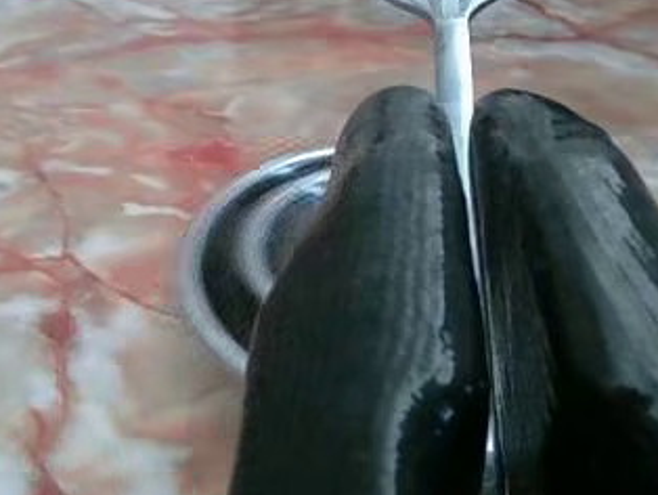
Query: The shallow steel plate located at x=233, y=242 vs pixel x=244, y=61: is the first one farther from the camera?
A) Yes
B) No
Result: B) No
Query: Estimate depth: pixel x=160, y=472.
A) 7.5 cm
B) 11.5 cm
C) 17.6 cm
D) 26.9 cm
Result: D) 26.9 cm
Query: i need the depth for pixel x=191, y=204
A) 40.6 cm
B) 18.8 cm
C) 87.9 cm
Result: A) 40.6 cm
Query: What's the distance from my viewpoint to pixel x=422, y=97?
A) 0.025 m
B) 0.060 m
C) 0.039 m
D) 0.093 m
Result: D) 0.093 m
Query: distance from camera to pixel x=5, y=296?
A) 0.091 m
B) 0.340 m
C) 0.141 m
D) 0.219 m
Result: B) 0.340 m
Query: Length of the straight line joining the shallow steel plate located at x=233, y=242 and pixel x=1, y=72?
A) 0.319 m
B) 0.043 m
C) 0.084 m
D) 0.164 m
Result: A) 0.319 m
